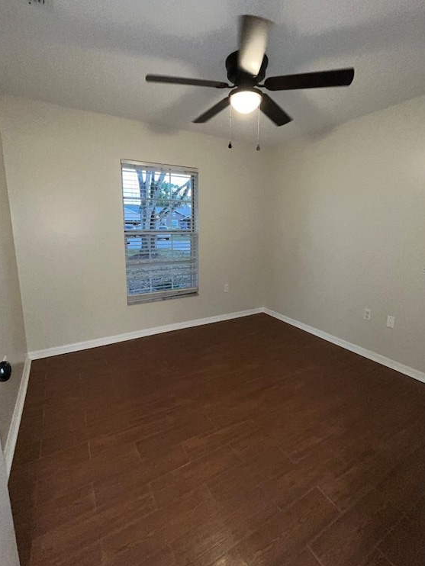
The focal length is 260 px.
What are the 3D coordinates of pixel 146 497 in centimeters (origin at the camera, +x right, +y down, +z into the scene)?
(-34, 109, 142)

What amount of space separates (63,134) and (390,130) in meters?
3.16

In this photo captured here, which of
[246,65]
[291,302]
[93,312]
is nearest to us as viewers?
[246,65]

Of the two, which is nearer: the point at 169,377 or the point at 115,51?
the point at 115,51

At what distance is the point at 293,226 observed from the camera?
11.7 ft

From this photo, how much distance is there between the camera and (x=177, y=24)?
4.80ft

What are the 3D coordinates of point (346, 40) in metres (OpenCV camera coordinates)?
(0.83, -1.51, 1.55)

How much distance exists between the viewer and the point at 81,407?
2.10 metres

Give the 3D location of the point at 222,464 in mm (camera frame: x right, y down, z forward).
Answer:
(60, 1054, 1602)

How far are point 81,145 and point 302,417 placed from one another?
320 centimetres

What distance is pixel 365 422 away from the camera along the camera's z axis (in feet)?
6.35

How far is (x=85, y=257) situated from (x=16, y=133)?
127 cm

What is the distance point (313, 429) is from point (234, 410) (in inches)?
22.2

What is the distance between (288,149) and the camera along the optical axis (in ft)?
11.3

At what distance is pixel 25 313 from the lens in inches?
106

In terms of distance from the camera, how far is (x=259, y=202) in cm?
384

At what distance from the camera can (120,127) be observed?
2.79m

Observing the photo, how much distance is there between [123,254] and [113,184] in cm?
78

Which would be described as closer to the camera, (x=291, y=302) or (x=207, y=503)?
(x=207, y=503)

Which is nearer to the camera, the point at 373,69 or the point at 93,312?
the point at 373,69

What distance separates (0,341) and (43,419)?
655 mm

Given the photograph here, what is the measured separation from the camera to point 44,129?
2486 mm

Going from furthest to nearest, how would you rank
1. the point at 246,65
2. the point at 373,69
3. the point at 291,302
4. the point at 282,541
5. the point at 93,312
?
the point at 291,302 > the point at 93,312 > the point at 373,69 > the point at 246,65 > the point at 282,541
